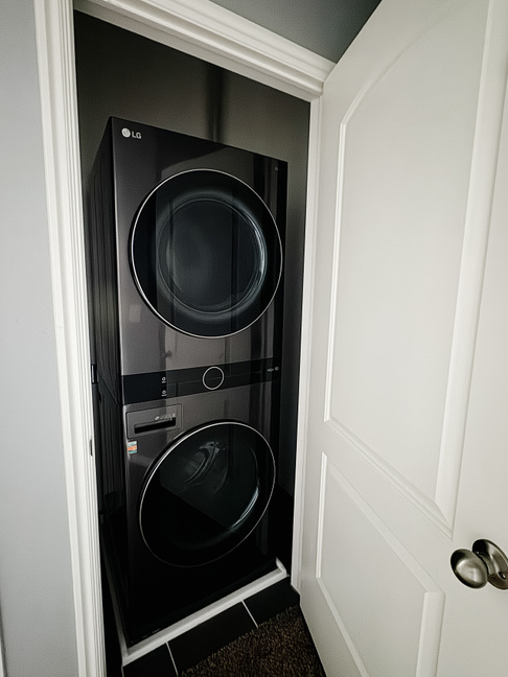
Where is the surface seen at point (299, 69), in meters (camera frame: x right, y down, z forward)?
(0.14, -0.84, 1.01)

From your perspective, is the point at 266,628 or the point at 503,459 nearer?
the point at 503,459

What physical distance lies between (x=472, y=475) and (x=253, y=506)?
0.97 meters

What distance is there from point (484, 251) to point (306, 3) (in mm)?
970

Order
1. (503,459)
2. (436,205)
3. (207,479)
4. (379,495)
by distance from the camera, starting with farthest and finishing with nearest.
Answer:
(207,479), (379,495), (436,205), (503,459)

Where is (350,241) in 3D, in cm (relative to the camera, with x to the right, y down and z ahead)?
(28, -29, 97)

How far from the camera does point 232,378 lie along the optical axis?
1.18 m

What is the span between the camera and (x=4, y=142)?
659 millimetres

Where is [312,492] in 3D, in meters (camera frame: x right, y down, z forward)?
(0.22, 0.59, 1.27)

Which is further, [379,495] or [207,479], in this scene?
[207,479]

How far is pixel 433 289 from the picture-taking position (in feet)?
2.28

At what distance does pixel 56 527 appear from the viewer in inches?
33.1

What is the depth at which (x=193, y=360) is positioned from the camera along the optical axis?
1.08 metres

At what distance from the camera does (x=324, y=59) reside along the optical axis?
103 centimetres

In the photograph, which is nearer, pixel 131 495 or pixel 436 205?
pixel 436 205

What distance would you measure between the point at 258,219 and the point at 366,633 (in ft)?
4.21

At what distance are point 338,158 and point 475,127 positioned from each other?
1.58 feet

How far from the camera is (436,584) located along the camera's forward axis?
708mm

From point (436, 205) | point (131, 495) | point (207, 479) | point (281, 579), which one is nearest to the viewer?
point (436, 205)

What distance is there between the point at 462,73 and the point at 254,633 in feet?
5.99

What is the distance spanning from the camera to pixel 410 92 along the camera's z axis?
73 cm

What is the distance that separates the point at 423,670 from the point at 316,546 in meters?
0.52

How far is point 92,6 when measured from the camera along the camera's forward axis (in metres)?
0.76
